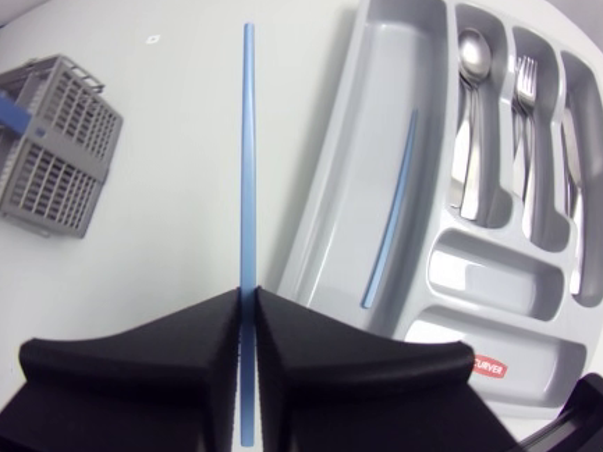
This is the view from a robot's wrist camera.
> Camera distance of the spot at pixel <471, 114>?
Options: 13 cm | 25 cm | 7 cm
25 cm
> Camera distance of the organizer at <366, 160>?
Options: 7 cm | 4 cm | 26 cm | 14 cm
26 cm
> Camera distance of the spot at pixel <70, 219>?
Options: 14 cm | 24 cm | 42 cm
24 cm
